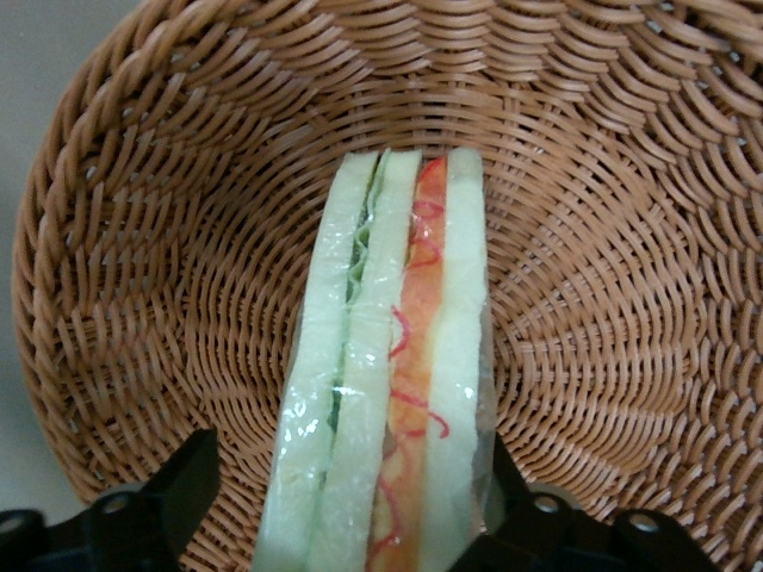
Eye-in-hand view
1. Can you see the triangular white-bread sandwich?
Yes
